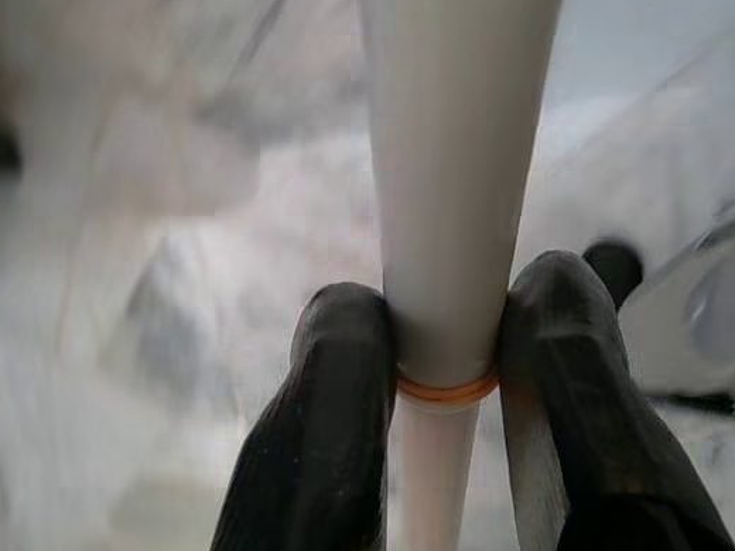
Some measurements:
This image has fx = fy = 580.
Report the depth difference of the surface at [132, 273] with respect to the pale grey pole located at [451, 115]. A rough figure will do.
The offset in depth of the surface at [132, 273] relative to the pale grey pole located at [451, 115] is 66 cm.
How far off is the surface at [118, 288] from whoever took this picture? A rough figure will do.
The distance between the lens and the surface at [118, 288] is 73 cm.
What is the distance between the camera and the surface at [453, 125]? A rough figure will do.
In camera coordinates, the surface at [453, 125] has a depth of 7 cm.
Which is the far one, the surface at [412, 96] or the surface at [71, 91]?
Of the surface at [412, 96] and the surface at [71, 91], the more remote from the camera is the surface at [71, 91].
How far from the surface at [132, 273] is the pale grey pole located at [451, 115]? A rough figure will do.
A string stretched from the pale grey pole located at [451, 115] to the surface at [132, 273] would measure 72 cm.
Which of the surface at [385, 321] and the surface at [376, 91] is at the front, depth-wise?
In the depth comparison of the surface at [385, 321] and the surface at [376, 91], the closer one is the surface at [376, 91].
